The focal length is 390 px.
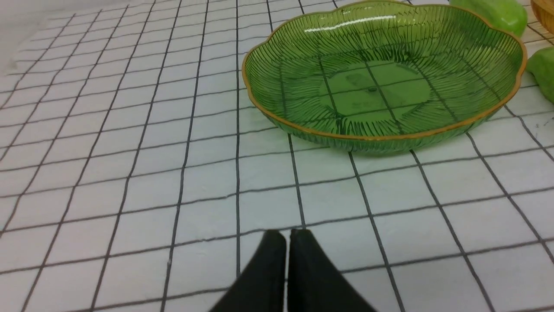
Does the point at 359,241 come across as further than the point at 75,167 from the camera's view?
No

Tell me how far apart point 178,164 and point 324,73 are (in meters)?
0.189

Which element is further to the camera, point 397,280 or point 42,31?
point 42,31

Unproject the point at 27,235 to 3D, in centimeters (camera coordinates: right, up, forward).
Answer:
(-19.9, -5.9, 31.0)

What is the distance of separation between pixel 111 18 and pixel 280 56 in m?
0.362

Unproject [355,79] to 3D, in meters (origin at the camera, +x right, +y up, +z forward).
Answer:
(0.080, 0.085, 0.409)

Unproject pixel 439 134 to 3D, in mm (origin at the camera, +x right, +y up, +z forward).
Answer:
(117, 19, 285)

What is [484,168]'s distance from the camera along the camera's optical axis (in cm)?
29.7

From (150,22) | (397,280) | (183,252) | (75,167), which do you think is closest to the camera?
(397,280)

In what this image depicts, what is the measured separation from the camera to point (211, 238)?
0.282 m

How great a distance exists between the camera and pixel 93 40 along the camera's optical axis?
0.585 meters

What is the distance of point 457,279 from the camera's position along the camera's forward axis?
236 millimetres

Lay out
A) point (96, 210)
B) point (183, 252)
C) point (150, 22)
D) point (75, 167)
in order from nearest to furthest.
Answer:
1. point (183, 252)
2. point (96, 210)
3. point (75, 167)
4. point (150, 22)

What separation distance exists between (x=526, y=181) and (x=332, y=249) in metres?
0.150

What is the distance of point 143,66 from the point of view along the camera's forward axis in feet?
1.639

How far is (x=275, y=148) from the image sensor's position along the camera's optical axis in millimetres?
346

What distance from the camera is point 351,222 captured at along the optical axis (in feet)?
0.905

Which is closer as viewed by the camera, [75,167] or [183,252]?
[183,252]

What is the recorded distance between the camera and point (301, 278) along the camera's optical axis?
8.9 centimetres

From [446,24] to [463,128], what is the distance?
180 millimetres

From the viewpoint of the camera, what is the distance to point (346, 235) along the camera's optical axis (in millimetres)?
269

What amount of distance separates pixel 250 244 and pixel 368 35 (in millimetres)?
287

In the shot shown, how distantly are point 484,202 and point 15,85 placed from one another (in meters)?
0.552
